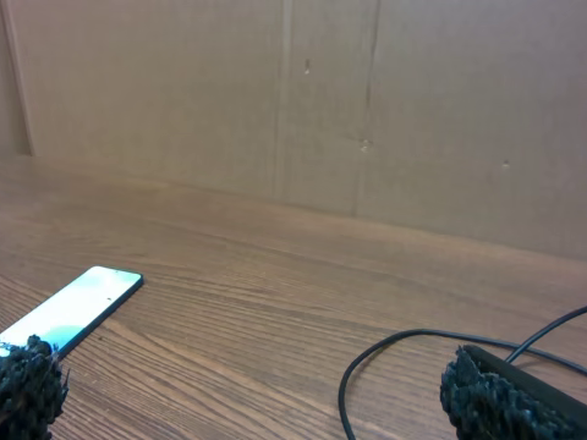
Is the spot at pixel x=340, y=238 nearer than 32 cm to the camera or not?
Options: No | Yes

No

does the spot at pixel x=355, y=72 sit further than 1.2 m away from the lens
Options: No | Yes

No

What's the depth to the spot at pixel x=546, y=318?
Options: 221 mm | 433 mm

433 mm

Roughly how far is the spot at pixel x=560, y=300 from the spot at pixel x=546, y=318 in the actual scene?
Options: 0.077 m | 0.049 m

0.049 m

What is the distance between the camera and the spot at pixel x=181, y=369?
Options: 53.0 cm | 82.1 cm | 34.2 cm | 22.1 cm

34.2 cm

